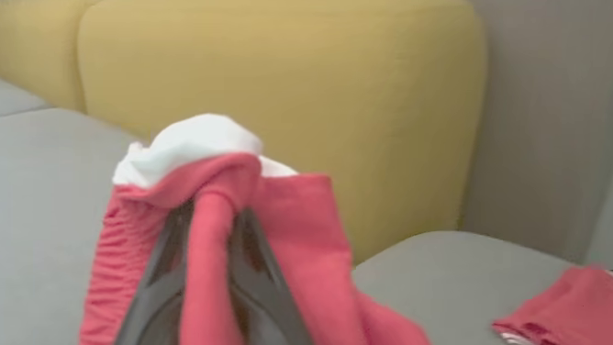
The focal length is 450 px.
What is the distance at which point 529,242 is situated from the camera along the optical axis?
939 millimetres

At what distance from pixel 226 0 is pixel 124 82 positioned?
0.43m

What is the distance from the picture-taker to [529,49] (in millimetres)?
843

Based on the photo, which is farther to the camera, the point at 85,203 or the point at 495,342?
the point at 85,203

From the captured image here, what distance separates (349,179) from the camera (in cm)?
76.2

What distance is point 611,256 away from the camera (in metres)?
1.09

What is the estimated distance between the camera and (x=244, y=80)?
0.86 metres

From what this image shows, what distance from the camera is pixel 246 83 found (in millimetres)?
857

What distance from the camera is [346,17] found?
72.4cm

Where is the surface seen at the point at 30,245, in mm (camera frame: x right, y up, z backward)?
(-395, -106, -580)

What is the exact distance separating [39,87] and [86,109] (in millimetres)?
410

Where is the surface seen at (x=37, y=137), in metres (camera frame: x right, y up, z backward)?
(-0.652, 0.088, -0.989)

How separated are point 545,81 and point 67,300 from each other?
82.2 centimetres

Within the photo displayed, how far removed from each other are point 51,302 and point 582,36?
872 mm

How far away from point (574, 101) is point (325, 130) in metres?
0.41

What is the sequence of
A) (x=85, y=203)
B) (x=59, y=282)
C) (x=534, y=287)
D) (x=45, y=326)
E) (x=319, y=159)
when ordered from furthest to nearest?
(x=319, y=159) > (x=85, y=203) > (x=534, y=287) > (x=59, y=282) > (x=45, y=326)

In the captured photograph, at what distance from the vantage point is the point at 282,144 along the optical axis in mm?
834

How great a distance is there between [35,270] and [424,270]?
50.2 cm

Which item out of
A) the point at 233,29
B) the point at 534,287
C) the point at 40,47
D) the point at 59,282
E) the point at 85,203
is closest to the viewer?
the point at 59,282

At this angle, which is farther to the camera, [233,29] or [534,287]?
[233,29]

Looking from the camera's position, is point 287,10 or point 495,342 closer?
point 495,342

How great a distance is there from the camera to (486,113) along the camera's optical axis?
0.92 meters

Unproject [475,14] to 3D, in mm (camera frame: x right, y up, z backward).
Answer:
(278, 266, -825)
